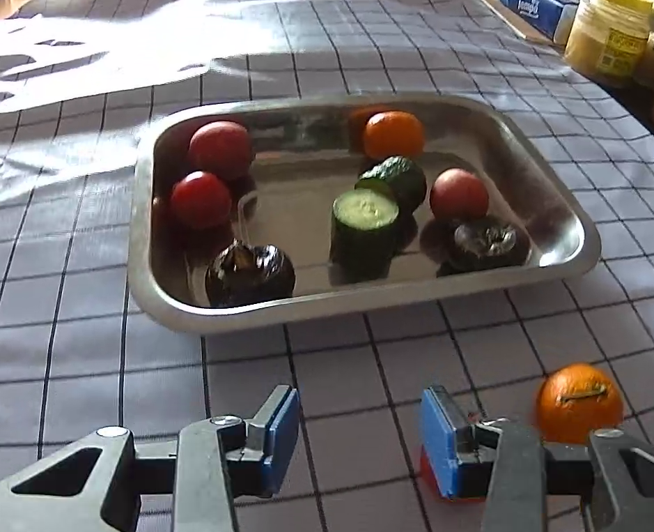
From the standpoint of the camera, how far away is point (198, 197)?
281 mm

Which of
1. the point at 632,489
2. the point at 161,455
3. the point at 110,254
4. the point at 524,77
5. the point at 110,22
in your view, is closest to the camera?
the point at 632,489

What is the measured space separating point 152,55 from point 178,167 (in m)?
0.20

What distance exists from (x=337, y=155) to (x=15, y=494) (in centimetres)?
31.4

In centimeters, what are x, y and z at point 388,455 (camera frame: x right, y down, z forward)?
(2.6, 8.1, 21.1)

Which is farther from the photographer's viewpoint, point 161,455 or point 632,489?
point 161,455

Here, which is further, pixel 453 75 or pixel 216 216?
pixel 453 75

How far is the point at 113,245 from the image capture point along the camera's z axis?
0.29 m

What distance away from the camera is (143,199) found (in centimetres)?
26.7

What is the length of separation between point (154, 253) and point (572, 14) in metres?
0.56

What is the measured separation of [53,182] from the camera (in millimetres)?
328

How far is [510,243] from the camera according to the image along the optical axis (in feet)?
0.86

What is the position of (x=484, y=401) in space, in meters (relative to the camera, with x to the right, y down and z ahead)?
(0.073, 0.064, 0.230)

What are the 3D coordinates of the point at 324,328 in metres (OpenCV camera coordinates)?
(-0.001, 0.031, 0.256)

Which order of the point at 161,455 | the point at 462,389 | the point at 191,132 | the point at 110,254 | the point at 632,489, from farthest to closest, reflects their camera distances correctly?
the point at 191,132
the point at 110,254
the point at 462,389
the point at 161,455
the point at 632,489

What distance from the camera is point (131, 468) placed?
88 millimetres

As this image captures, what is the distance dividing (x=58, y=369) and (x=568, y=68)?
1.857 ft

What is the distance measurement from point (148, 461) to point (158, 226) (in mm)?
190

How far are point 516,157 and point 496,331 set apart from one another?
13.4cm

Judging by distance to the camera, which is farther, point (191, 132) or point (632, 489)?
point (191, 132)

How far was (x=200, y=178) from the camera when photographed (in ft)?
0.93

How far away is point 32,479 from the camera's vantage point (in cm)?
7.4

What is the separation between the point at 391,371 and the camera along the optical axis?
9.46 inches
